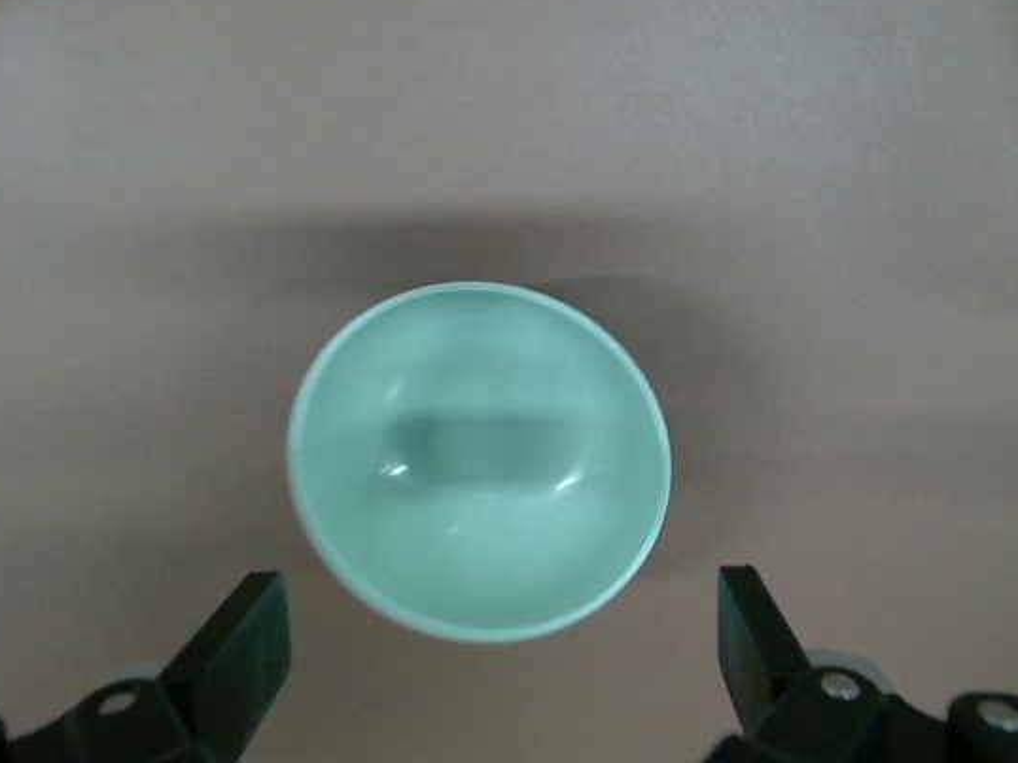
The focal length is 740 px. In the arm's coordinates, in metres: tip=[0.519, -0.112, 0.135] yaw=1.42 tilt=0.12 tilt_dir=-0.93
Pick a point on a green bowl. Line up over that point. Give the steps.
Green bowl: at (477, 457)
Where the gripper would land: (550, 395)
Offset right in the image ≈ -0.030 m
Offset up in the image ≈ -0.029 m
Image right, in the arm's axes = (cos(yaw), sin(yaw)) = (cos(1.42), sin(1.42)) = (0.150, 0.989)
Image up, in the arm's axes = (-sin(yaw), cos(yaw)) = (-0.989, 0.150)
Move = offset right × image right + offset up × image up = -0.030 × (0.150, 0.989) + (-0.029) × (-0.989, 0.150) = (0.024, -0.034) m
Target = tip + move = (0.519, -0.112) + (0.024, -0.034) = (0.543, -0.146) m
Distance to move = √(0.024² + (-0.034)²) = 0.042 m
Already lined up (within 0.02 m)? 0.042 ≥ 0.02, so no
